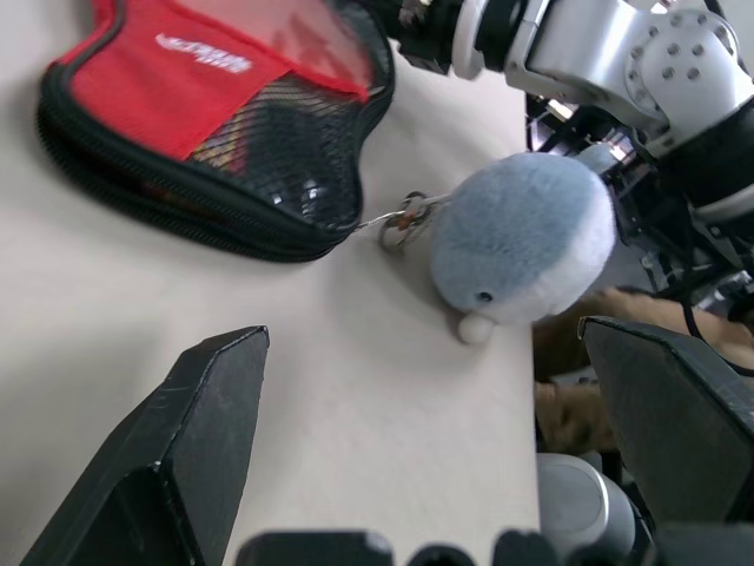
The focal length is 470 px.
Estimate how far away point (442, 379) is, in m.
0.202
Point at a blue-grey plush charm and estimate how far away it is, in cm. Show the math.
Position in the image: (524, 236)
Endpoints: (433, 273), (610, 205)
Apparent span = sqrt((610 - 433)**2 + (273 - 205)**2) = 190 px
True span ~ 7.5 cm
Distance from the camera = focal length * true span / apparent span = 470 * 7.5 / 190 = 18.6 cm
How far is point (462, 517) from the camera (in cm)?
16.7
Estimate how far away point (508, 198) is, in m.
0.185
